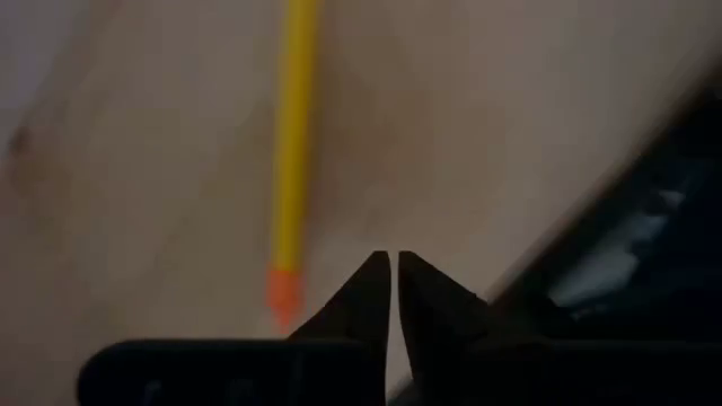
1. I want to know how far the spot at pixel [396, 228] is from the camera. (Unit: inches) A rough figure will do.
5in, roughly.
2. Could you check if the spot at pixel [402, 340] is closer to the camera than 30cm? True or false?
true
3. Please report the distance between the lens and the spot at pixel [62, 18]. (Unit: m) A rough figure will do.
Close to 0.09m.
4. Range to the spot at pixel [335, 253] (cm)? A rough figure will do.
I'd estimate 13cm.
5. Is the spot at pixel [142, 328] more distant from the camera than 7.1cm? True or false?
true
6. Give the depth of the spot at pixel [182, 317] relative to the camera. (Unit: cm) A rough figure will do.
The depth is 13cm.
